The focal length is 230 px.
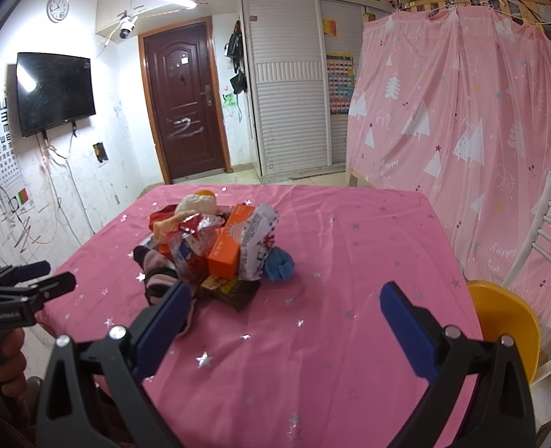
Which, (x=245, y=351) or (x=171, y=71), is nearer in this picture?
(x=245, y=351)

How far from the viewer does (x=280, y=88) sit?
189.2 centimetres

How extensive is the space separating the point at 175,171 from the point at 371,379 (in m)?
3.02

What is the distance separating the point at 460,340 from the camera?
0.05 m

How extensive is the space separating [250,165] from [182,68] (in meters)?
1.53

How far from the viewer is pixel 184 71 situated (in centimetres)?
211.0

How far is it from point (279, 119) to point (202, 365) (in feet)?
7.26

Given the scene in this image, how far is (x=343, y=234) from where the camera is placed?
0.28 metres

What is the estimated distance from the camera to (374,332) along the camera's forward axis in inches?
6.22

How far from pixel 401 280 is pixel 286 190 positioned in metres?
0.25

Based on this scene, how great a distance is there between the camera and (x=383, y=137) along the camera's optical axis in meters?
1.33

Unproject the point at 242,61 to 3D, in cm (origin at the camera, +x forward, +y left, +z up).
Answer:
(172.8, 32.9, 150.3)

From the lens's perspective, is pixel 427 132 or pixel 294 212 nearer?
pixel 294 212

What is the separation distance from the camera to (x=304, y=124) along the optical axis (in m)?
2.12

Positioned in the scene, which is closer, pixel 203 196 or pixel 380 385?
pixel 380 385

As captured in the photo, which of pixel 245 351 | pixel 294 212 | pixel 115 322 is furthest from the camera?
pixel 294 212

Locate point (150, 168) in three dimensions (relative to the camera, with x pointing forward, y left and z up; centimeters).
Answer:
(258.3, 162.1, 70.2)

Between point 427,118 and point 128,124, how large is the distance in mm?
2980

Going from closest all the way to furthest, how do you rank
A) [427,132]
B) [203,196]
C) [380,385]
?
[380,385]
[203,196]
[427,132]

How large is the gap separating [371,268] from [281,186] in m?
0.24

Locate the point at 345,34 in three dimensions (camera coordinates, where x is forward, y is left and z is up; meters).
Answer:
(1.694, -0.703, 1.985)

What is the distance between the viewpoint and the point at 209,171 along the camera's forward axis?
2.80 metres

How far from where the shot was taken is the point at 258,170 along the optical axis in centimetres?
241.6
